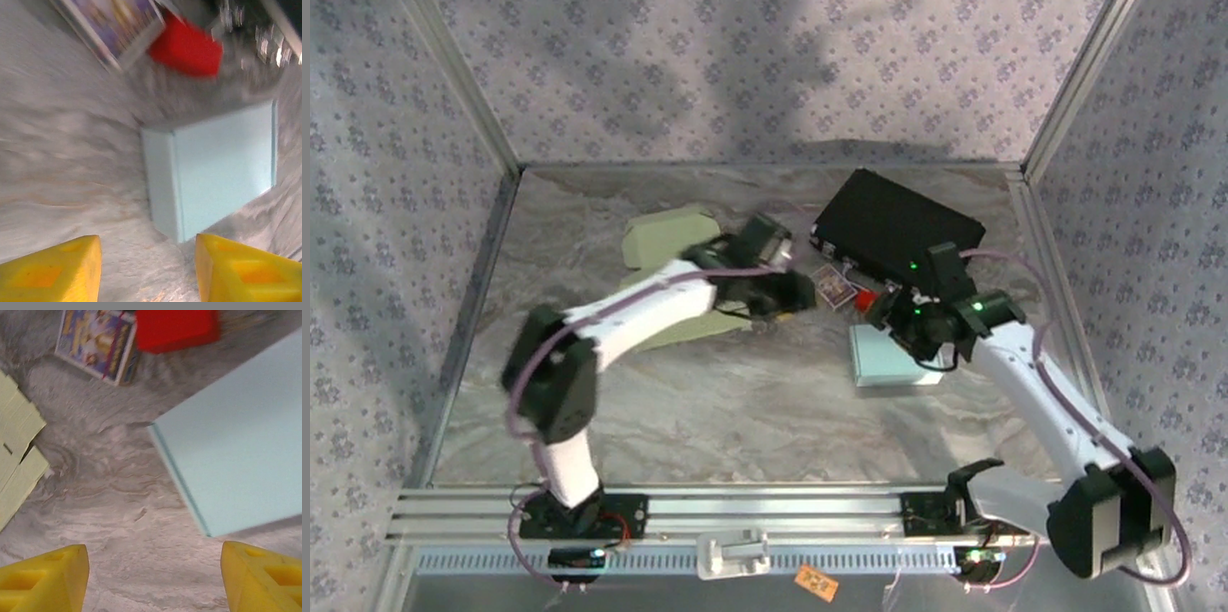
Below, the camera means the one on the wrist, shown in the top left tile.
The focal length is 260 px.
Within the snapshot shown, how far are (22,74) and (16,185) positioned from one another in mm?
77

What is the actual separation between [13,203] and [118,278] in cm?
12.7

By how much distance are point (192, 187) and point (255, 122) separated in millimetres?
100

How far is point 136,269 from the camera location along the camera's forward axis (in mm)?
261

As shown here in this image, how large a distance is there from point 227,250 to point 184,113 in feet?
0.653

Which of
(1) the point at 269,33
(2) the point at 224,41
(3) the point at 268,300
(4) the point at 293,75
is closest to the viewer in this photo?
(3) the point at 268,300

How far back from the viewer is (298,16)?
0.243 m

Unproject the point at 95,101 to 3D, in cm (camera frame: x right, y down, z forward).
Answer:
(-4.4, -3.9, 20.5)

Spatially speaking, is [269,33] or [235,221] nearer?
[269,33]

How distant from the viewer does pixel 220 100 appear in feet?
0.955

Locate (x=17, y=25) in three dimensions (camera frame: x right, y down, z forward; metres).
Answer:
(-0.086, -0.081, 0.164)

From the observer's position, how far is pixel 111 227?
23.4 centimetres

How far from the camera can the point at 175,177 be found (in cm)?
21.4

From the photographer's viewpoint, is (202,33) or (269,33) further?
(269,33)

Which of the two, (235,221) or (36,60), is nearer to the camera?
(36,60)

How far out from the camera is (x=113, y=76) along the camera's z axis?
211mm

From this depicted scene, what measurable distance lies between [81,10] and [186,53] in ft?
0.283

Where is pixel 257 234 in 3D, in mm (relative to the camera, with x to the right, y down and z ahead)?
(158, 125, 391)

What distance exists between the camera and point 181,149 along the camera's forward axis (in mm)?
211

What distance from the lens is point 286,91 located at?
37.0 cm

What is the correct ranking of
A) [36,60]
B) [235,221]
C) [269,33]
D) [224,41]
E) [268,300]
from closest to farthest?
[268,300], [36,60], [269,33], [224,41], [235,221]

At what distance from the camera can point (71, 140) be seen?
0.651ft

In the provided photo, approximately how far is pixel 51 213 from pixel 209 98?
19.2 centimetres
